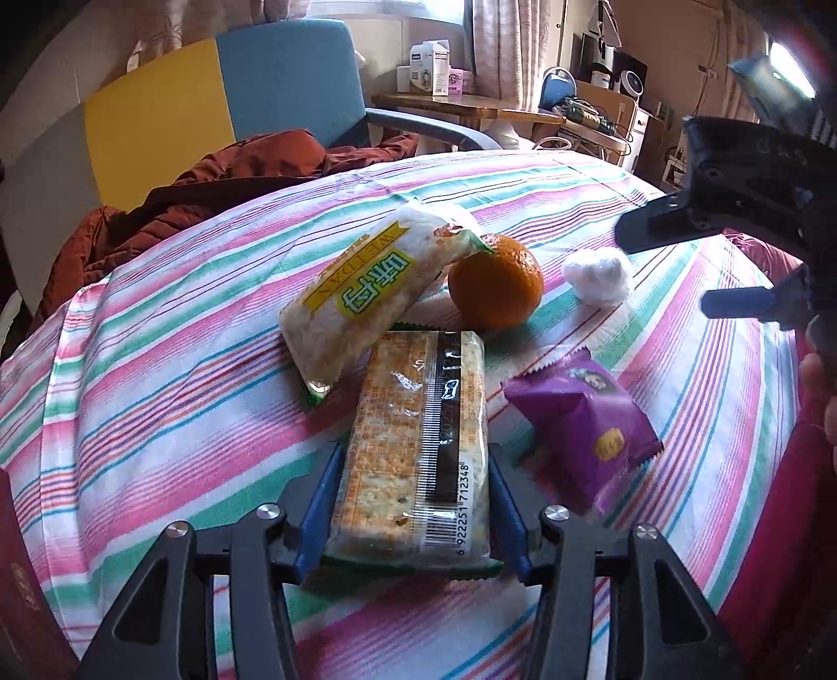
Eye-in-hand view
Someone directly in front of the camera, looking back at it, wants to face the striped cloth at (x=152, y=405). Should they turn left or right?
Right.

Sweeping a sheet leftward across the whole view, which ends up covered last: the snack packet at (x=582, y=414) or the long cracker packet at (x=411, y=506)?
The long cracker packet.

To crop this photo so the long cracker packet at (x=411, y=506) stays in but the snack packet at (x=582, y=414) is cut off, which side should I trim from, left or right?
Right.

